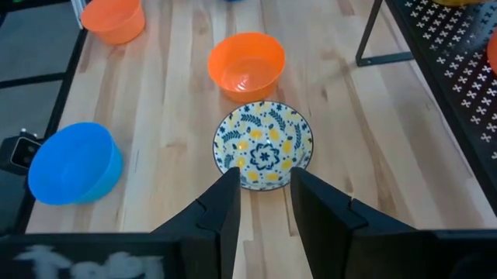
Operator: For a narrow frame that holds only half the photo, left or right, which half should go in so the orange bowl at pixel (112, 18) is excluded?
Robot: right
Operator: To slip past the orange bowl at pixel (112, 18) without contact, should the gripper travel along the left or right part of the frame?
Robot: right
